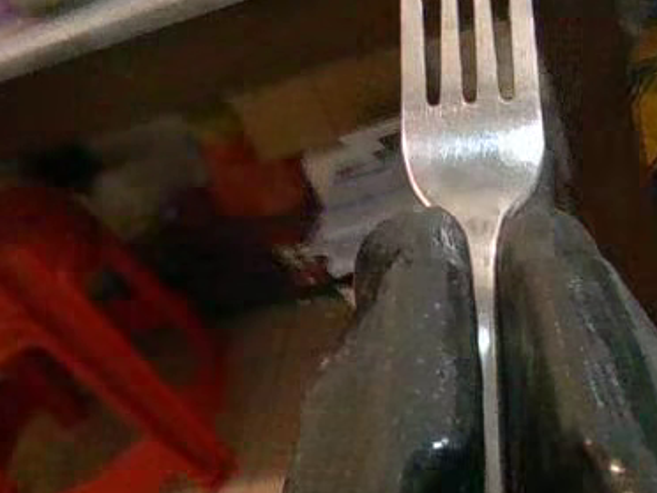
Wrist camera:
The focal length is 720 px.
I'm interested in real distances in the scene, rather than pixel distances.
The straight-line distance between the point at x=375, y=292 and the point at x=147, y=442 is 100.6cm.
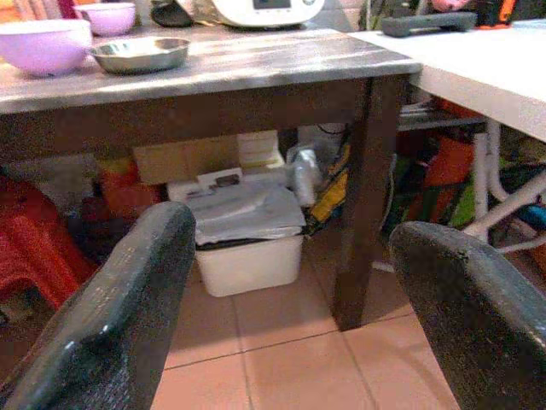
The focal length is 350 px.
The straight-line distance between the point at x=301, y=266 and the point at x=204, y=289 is 32.2cm.
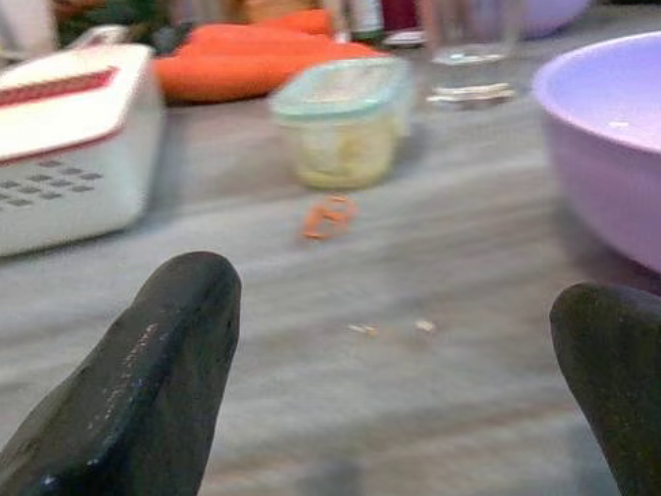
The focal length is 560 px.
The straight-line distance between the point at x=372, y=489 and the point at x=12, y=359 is 13.2cm.
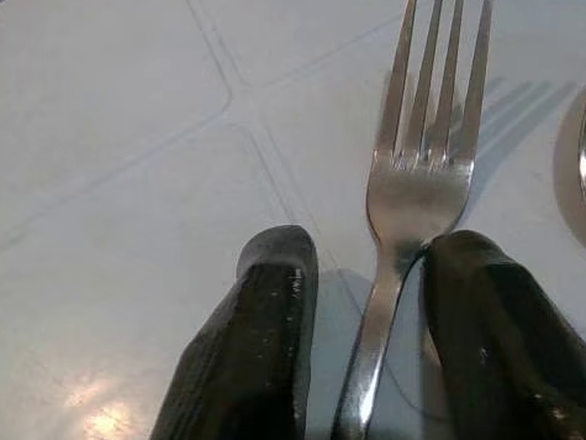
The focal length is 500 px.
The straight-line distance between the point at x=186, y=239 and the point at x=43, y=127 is 6.7cm.
